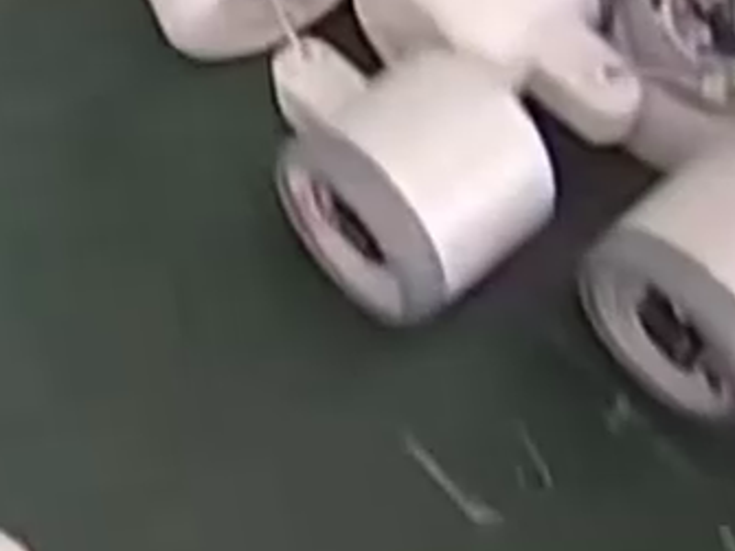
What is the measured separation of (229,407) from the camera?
0.47 meters

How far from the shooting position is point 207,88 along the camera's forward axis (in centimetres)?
49.0

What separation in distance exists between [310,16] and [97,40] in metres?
0.07

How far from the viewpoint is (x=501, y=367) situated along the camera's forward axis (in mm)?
471

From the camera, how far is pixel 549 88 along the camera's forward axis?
1.534 ft

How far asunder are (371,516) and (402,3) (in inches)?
5.59

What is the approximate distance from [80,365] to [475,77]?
5.24 inches

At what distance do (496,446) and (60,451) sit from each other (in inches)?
4.67

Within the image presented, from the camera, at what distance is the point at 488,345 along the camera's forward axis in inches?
18.54

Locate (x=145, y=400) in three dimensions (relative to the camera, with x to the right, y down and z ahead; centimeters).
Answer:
(-6.1, 3.4, 46.4)

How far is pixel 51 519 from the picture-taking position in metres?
0.46

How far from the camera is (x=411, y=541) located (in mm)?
463

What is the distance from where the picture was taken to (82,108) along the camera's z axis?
1.585ft

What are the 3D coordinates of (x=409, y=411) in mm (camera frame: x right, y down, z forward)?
(11, 37, 468)

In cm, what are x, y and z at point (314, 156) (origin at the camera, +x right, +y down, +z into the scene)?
(-1.4, -3.1, 44.6)

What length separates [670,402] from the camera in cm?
47.0
